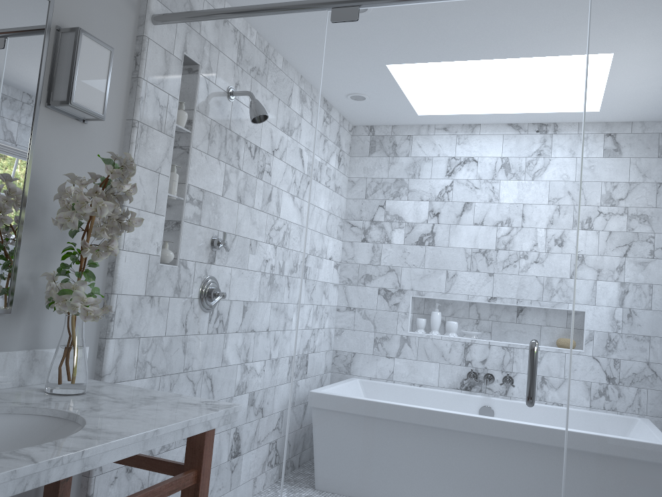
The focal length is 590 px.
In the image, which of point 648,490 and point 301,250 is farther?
point 301,250

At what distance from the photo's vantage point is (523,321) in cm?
574

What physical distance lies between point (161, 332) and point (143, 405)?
3.24m

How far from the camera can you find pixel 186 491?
5.66ft

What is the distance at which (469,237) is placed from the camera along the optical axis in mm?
6179

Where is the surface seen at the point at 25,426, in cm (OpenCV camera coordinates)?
(-79, 46, 154)

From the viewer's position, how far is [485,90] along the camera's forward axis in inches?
265

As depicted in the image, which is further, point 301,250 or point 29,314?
point 301,250

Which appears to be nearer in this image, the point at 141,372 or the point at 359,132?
the point at 141,372

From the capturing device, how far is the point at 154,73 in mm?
5960

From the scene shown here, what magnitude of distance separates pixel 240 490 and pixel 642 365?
12.1 ft

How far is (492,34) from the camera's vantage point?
593 cm

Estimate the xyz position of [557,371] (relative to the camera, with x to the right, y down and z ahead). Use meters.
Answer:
(2.06, 1.12, 5.38)

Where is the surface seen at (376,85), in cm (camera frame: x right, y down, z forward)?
(51, -181, 658)

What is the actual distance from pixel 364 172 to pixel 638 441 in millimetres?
3896

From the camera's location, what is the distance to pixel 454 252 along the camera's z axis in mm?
6138

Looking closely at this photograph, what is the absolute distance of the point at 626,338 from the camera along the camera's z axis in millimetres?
5430

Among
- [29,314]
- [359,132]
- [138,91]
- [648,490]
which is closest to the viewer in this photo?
[29,314]

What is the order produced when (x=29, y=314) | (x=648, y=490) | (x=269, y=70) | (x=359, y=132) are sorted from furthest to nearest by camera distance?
(x=359, y=132), (x=269, y=70), (x=648, y=490), (x=29, y=314)

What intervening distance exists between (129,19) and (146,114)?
375 cm

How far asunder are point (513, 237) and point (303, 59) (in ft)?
9.80

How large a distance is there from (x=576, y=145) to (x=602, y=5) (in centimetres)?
143

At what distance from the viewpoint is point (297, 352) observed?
5532 mm
